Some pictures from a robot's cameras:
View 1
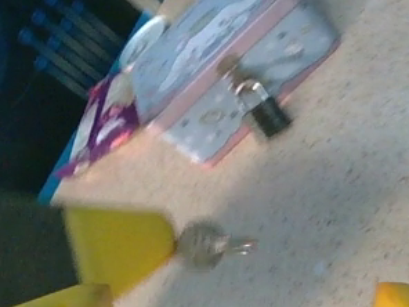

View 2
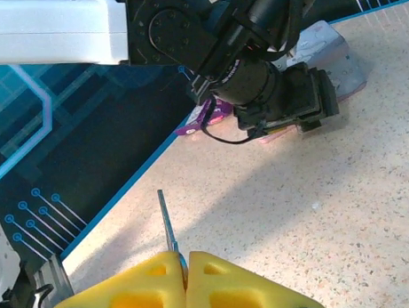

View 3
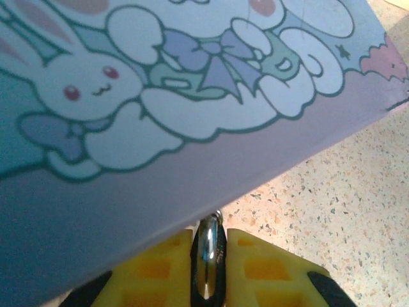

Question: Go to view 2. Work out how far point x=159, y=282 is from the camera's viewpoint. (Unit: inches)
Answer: 2.9

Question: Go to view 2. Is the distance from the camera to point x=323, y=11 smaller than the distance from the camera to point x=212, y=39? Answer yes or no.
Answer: no

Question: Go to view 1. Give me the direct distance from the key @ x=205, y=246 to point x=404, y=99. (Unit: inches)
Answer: 9.3

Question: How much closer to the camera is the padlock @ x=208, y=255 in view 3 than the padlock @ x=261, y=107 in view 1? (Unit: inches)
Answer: 14.7

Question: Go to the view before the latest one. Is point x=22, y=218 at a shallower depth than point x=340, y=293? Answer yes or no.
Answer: no

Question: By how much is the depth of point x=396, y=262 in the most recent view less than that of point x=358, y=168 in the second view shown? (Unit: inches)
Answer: 8.7

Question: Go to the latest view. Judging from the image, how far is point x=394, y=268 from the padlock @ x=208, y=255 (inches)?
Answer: 6.4

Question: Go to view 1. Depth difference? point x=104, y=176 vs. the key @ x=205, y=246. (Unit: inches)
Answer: 17.7

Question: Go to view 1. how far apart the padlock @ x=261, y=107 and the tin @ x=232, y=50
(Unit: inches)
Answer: 2.0

